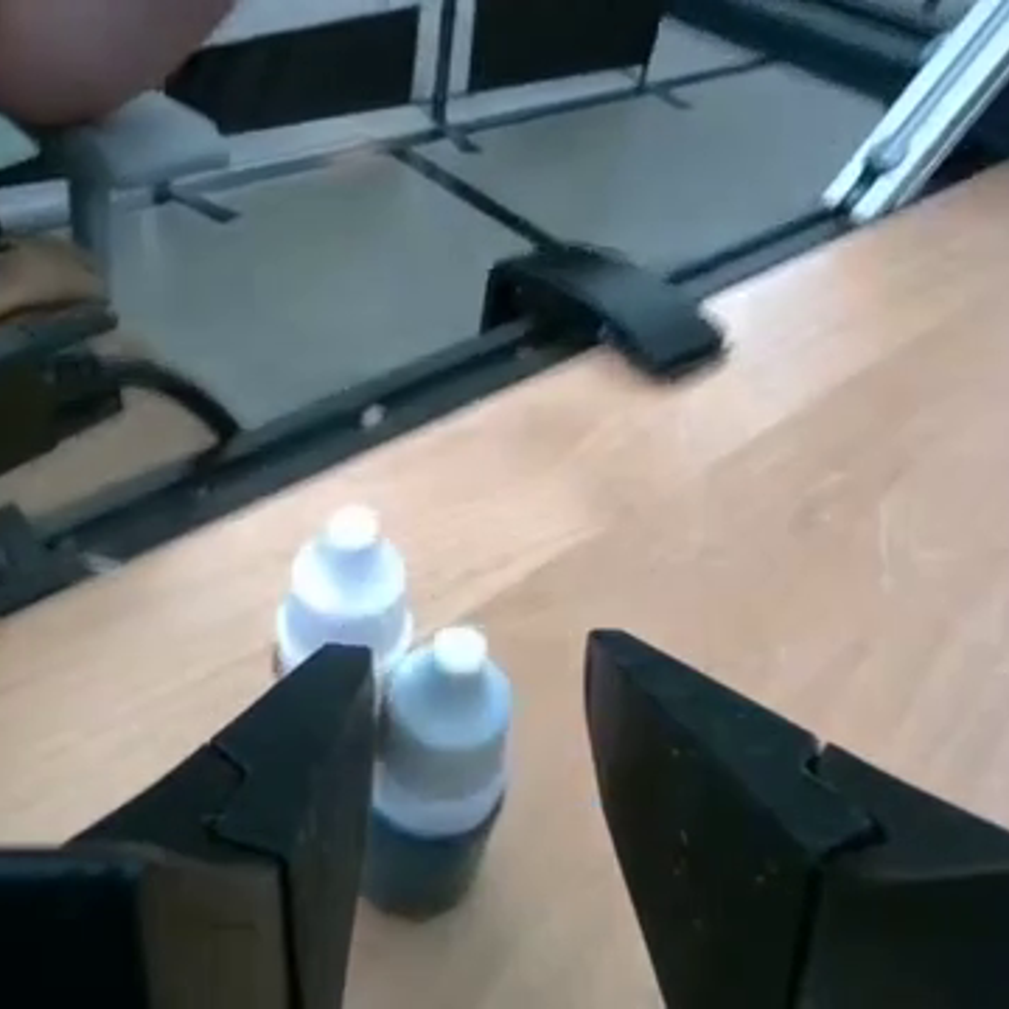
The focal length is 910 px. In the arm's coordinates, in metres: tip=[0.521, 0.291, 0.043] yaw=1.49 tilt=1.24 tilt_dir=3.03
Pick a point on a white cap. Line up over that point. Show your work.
White cap: at (441, 772)
Spot straight below the gripper: (441, 824)
Gap right in the picture ≈ -0.006 m
Gap up in the picture ≈ -0.014 m, ignoring height (the point only appears above the landing spot because of the viewpoint)
Picture right, in the arm's axes = (cos(yaw), sin(yaw)) = (cos(1.49), sin(1.49)) = (0.081, 0.997)
Picture up, in the arm's axes = (-sin(yaw), cos(yaw)) = (-0.997, 0.081)
Move = gap right × picture right + gap up × picture up = -0.006 × (0.081, 0.997) + (-0.014) × (-0.997, 0.081) = (0.013, -0.007) m
New position = tip + move = (0.521, 0.291) + (0.013, -0.007) = (0.534, 0.284) m
Distance to move = √(0.013² + (-0.007)²) = 0.015 m
Lined up already (within 0.02 m)? 0.015 < 0.02, so yes
